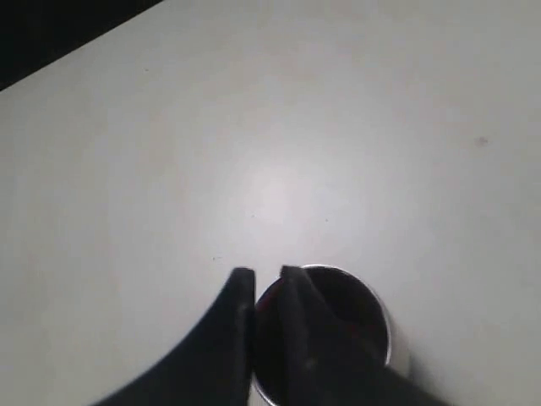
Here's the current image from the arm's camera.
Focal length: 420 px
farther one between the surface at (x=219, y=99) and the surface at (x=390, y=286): surface at (x=219, y=99)
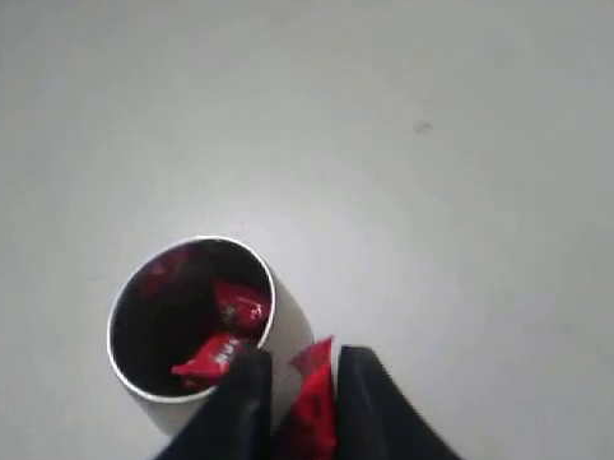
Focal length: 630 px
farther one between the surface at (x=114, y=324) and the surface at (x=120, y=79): surface at (x=120, y=79)
